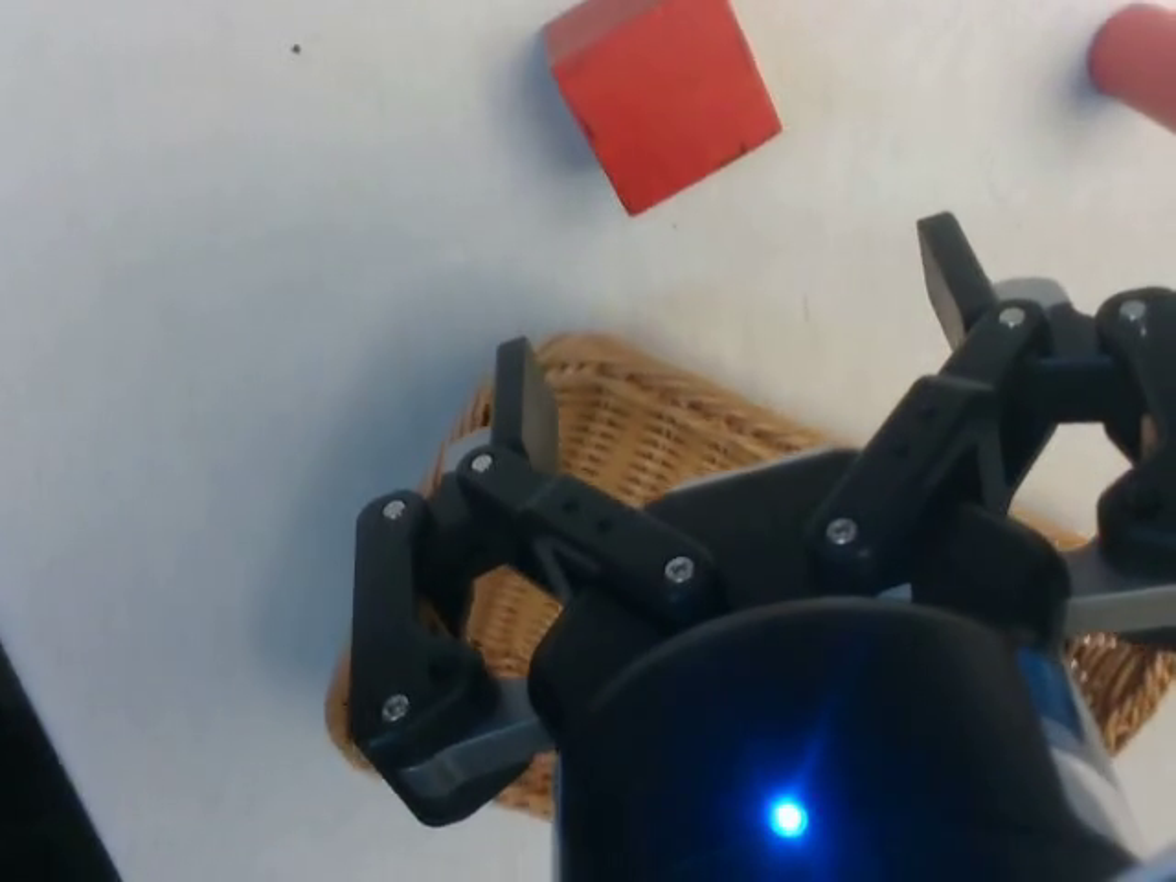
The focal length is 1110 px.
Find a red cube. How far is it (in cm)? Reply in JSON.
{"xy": [662, 92], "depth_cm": 30.8}
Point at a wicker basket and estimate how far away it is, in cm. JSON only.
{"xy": [625, 421], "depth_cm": 40.7}
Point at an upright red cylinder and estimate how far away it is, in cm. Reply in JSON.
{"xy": [1136, 54], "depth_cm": 33.9}
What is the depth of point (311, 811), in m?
0.525
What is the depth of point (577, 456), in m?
0.413
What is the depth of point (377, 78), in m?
0.349
